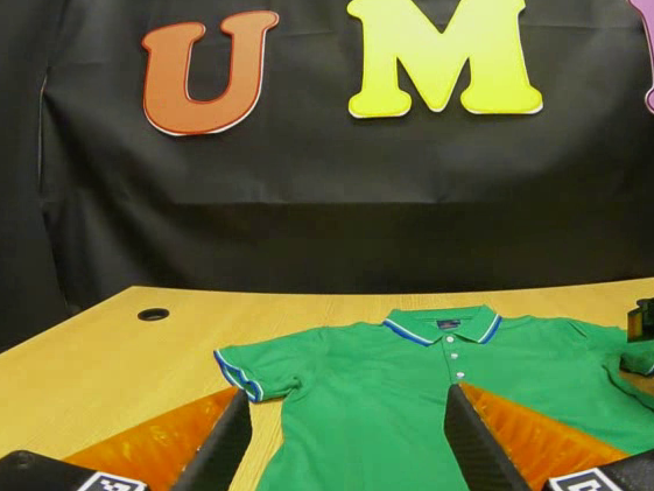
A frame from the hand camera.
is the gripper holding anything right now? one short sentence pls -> No, the gripper's fingers are open with nothing held between them.
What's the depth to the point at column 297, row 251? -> 678mm
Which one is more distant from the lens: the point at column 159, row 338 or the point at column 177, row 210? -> the point at column 177, row 210
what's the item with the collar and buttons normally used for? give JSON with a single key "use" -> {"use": "worn as clothing on the upper body"}
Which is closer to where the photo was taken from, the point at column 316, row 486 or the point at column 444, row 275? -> the point at column 316, row 486
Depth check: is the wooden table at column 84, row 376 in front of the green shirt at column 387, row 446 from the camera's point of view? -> no
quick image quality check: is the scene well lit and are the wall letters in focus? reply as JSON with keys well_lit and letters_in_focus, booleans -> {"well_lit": true, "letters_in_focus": true}
